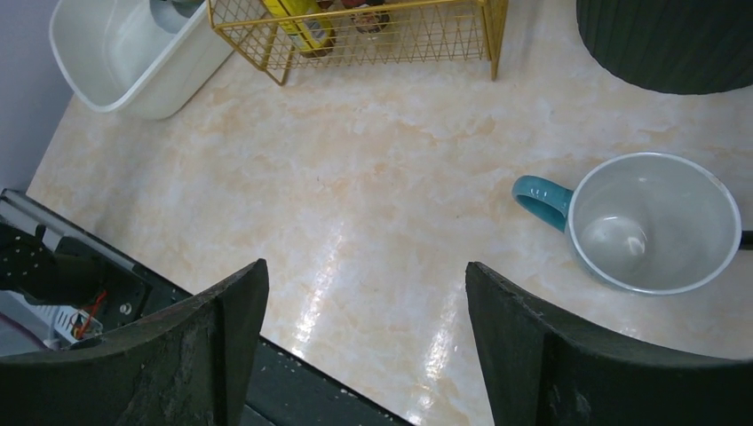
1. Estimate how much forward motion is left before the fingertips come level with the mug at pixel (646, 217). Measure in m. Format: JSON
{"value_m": 0.102}
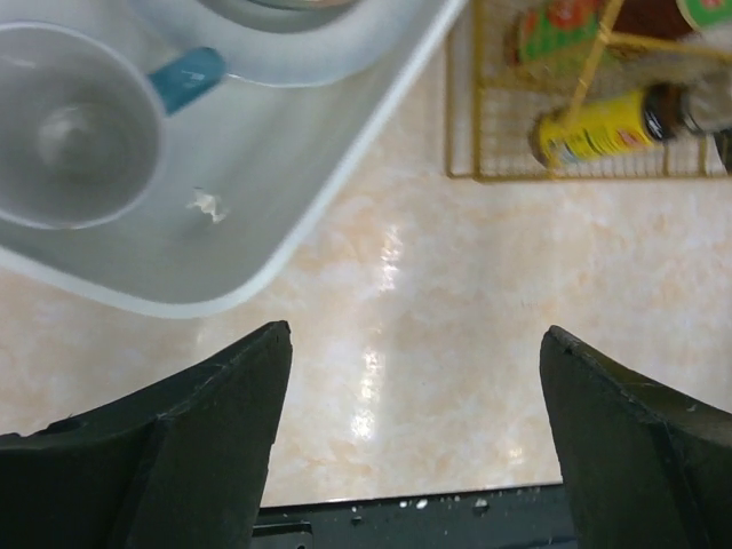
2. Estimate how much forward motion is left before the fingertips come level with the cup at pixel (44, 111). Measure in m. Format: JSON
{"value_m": 0.162}
